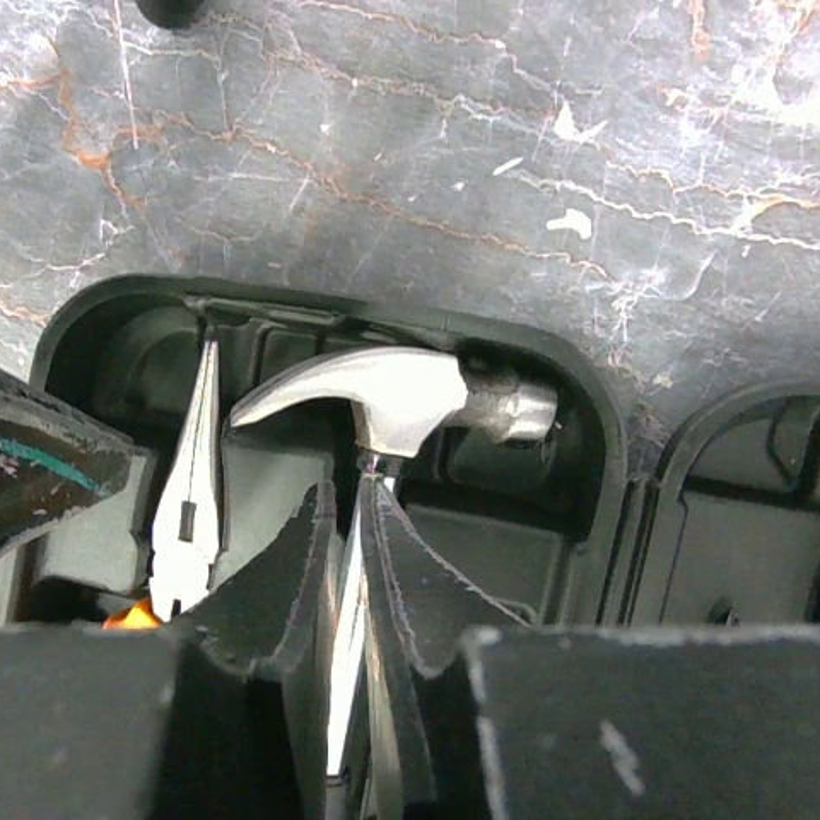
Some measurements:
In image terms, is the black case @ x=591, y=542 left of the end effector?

No

